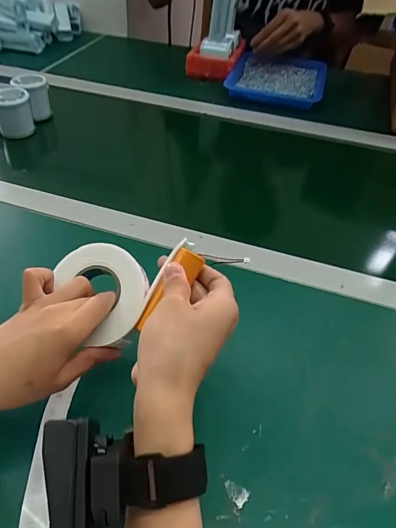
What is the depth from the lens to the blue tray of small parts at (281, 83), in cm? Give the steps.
Opposite edges: (227, 74), (324, 89)
True span across the line of sight ≈ 18.8 cm
Apparent span = sqrt((324 - 227)^2 + (89 - 74)^2) = 98 px
Focal length ≈ 390 px
Depth = focal length * true span / apparent span = 390 * 18.8 / 98 = 74.8 cm
